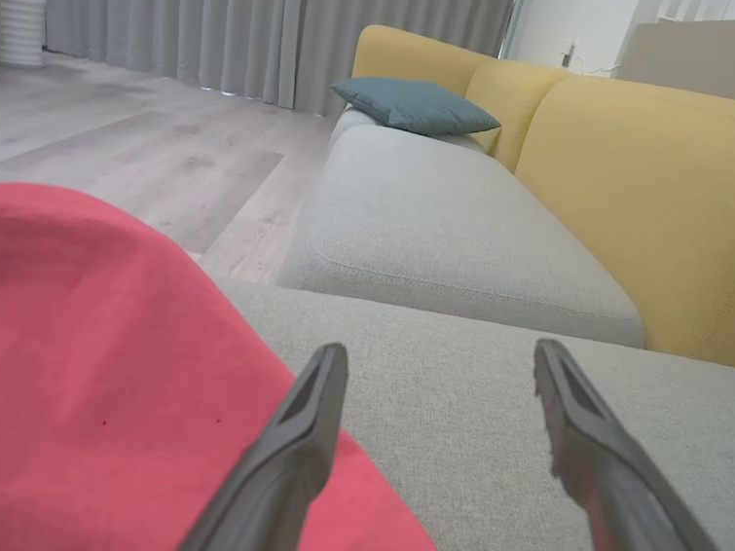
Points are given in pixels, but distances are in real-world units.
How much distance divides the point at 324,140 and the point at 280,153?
52.3 centimetres

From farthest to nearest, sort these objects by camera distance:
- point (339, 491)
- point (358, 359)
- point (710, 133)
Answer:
point (710, 133) > point (358, 359) > point (339, 491)

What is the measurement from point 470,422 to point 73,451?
227mm

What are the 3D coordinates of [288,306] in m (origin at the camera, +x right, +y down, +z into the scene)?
(-0.069, 0.028, 0.442)

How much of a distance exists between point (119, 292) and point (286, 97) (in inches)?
142.89

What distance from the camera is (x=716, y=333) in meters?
0.622

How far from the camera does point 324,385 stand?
0.302 feet

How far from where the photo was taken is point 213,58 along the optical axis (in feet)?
11.561

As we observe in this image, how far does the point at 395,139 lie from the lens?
1381 mm

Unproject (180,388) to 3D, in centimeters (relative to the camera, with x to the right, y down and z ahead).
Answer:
(-8.3, 5.1, 22.2)

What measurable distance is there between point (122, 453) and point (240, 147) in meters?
2.297

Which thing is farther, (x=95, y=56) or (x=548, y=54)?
(x=95, y=56)

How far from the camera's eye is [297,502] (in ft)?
0.252

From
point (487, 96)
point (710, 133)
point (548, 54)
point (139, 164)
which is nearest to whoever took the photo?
point (710, 133)

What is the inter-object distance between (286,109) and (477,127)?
2114mm

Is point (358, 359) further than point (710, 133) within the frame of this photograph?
No

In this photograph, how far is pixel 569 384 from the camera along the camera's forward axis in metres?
0.085

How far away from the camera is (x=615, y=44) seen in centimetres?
170.9

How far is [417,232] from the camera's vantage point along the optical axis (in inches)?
28.47

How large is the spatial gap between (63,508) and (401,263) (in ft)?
1.689

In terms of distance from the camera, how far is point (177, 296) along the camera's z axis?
23.2 centimetres

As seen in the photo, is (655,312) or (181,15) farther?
(181,15)

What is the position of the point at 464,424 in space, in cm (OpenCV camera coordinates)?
(6.7, 10.4, 31.8)
